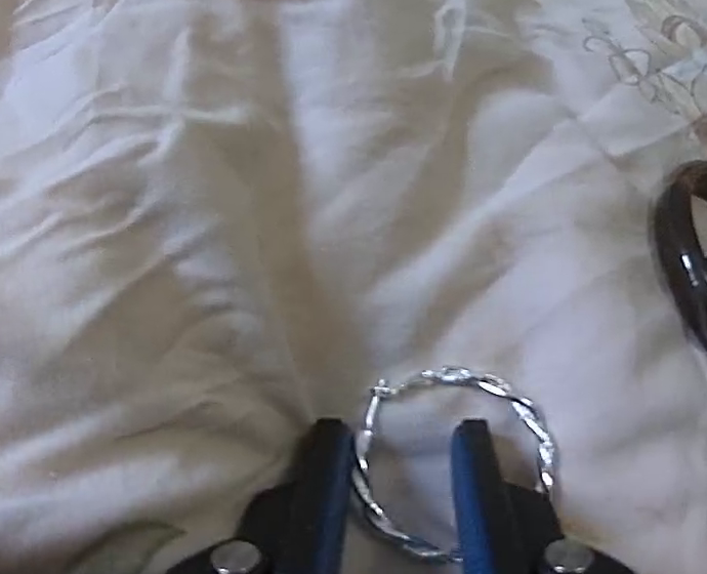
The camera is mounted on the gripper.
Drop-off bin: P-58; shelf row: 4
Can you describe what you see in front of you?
My two gripper fingers, black with blue inner faces, are over a twisted silver hoop lying on wrinkled, pale fabric. A dark, glossy curved object is partly visible at the right edge. The fabric has some floral or leafy patterning at the upper right and lower left.
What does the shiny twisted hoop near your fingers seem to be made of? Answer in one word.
Metal
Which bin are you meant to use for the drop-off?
Bin P-58
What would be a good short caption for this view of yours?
Gripper reaching for a silver hoop
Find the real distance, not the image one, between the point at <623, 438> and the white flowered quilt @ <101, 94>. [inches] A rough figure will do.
5 inches
